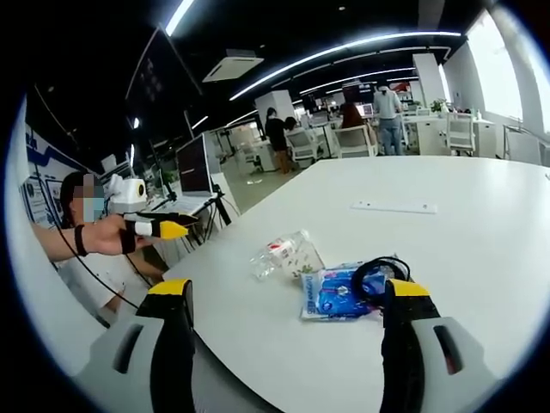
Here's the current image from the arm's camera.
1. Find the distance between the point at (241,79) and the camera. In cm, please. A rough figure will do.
About 387 centimeters.
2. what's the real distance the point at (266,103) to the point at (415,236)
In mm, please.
I get 5280 millimeters.
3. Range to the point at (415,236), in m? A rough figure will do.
Its depth is about 0.36 meters.
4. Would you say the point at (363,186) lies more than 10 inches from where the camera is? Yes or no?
yes
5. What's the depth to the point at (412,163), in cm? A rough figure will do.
75 centimeters or so.
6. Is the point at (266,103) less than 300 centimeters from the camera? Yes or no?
no
